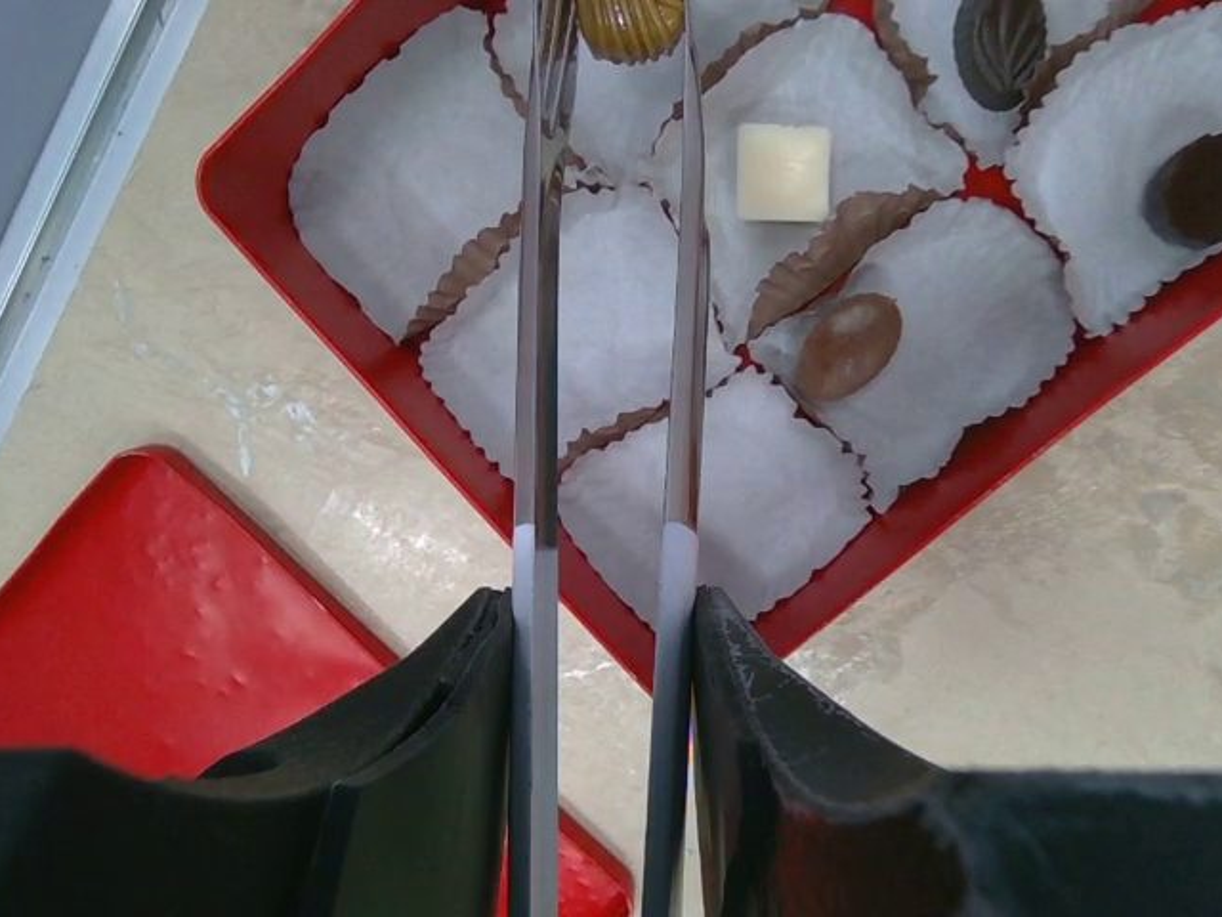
teleop here, will the cream square fit between the pads at 10 millimetres open? Reply YES or NO.
=> NO.
The cream square — depth? In mm, please.
=> 238
